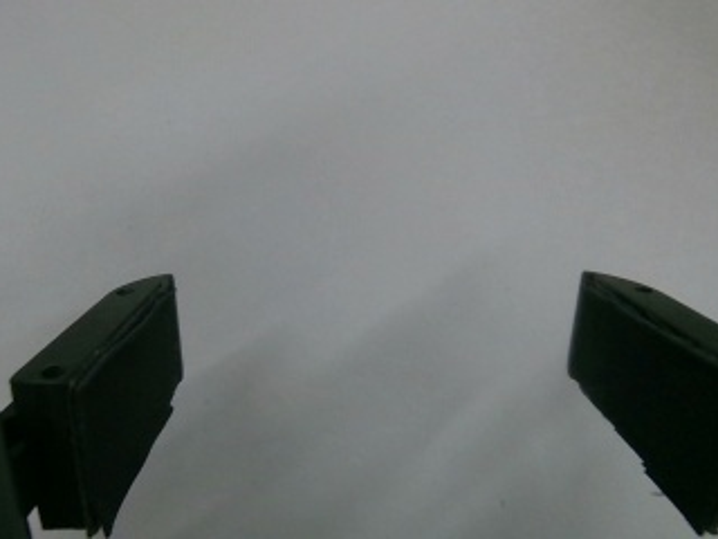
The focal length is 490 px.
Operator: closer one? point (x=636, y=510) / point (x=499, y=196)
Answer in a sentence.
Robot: Of point (x=499, y=196) and point (x=636, y=510), the one nearer the lens is point (x=636, y=510).
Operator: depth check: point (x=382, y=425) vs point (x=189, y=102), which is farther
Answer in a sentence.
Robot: For point (x=382, y=425) versus point (x=189, y=102), the deeper object is point (x=189, y=102).
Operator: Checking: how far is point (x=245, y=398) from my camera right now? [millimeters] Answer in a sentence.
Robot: Looking through the camera, point (x=245, y=398) is about 120 millimeters away.
